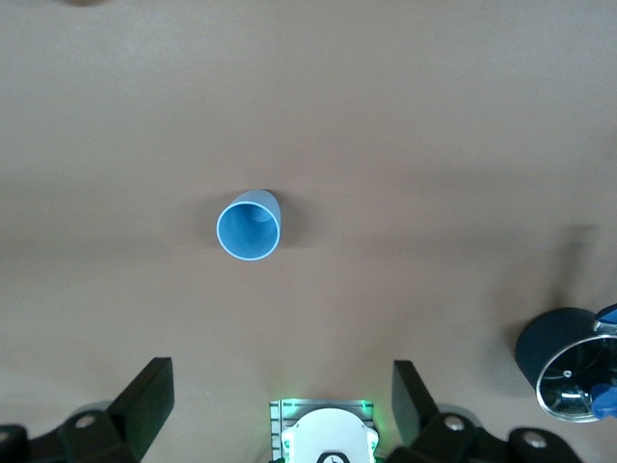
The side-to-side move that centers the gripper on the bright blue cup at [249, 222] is 0.075 m to the left.
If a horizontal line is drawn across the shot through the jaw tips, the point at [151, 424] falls below it.
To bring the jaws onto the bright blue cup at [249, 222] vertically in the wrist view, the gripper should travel 0.031 m up.
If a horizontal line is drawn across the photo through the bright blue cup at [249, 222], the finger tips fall below it.
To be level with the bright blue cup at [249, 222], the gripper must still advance 0.383 m.
